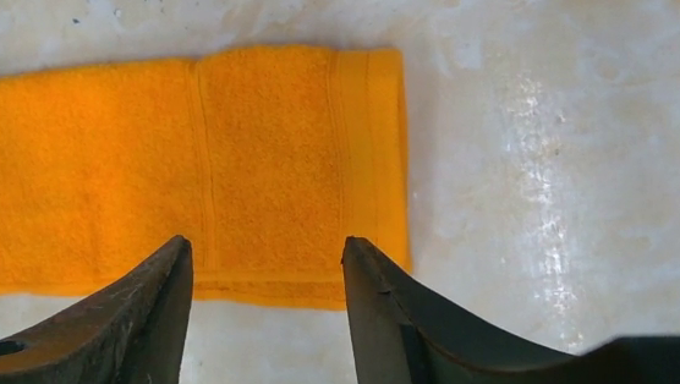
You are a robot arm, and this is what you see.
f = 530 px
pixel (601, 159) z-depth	248 millimetres
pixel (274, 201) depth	261 millimetres
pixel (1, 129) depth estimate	279 millimetres
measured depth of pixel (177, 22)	261 millimetres
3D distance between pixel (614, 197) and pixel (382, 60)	121 millimetres
